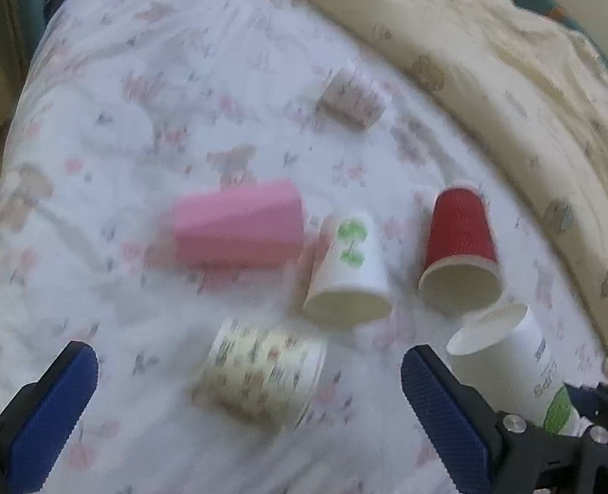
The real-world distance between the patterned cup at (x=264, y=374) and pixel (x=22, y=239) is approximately 8 inches.
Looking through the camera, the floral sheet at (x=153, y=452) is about 8 inches away.
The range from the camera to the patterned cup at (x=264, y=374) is 8 inches.
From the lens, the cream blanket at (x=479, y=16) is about 25 inches away.
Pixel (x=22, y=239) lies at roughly 9 inches from the camera.
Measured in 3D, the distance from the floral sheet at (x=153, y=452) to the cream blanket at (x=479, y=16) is 38 inches.
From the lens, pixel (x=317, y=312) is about 11 inches away.
